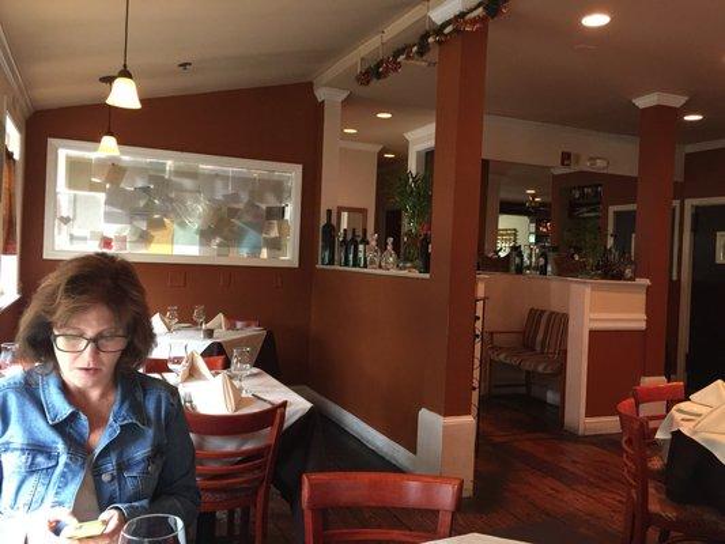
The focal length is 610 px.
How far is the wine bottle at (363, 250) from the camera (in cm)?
537.9
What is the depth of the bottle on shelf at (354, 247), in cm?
545.3
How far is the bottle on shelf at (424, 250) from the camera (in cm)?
410.0
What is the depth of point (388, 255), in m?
4.88
